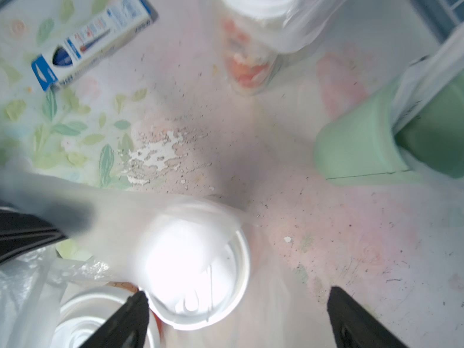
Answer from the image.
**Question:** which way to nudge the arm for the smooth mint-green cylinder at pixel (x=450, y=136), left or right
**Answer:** It's right for the smooth mint-green cylinder at pixel (x=450, y=136).

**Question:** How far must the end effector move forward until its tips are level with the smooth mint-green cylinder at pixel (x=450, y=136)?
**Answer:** Around 158 mm forward.

